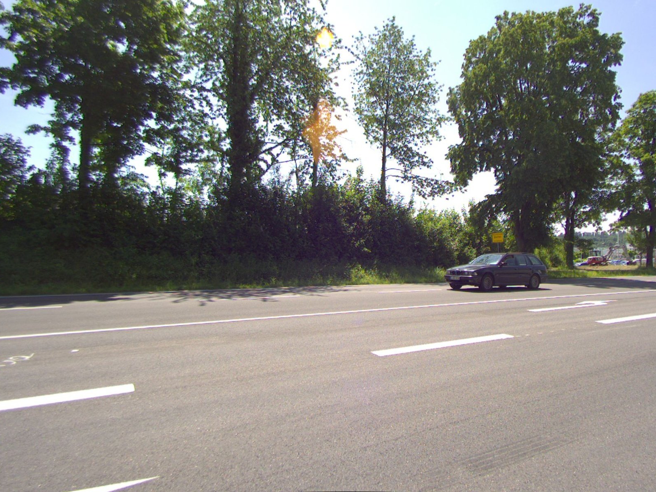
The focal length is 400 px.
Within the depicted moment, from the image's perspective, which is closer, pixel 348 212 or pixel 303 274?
pixel 303 274

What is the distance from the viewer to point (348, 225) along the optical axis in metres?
24.1

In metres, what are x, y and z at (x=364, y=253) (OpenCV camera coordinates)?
(2.27, 0.42, 24.55)

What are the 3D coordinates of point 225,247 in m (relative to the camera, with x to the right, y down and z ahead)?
(-5.04, 0.08, 20.38)

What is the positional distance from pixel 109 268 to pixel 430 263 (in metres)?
18.4

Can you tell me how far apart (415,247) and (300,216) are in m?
9.00

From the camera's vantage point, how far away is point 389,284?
1651 centimetres

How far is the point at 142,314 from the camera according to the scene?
8172mm

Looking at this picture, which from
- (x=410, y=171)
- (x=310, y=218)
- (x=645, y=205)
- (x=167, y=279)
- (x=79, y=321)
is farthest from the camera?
(x=645, y=205)

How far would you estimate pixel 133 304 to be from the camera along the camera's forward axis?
963cm

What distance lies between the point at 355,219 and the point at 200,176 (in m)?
9.34

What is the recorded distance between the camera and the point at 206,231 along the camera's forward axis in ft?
64.6

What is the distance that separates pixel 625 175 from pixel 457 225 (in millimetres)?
25586

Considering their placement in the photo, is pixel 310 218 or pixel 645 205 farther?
pixel 645 205

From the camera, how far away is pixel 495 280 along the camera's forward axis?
15.1 metres

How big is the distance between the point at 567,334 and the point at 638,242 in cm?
5370

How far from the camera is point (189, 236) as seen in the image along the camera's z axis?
19186mm

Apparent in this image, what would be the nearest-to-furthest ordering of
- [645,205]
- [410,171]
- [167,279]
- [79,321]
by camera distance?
[79,321]
[167,279]
[410,171]
[645,205]

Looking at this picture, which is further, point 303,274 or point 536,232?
point 536,232

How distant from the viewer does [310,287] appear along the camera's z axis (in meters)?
14.7

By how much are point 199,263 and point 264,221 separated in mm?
4131

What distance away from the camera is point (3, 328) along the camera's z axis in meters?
6.86

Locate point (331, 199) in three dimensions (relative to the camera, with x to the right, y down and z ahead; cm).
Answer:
(23, -260, 2376)
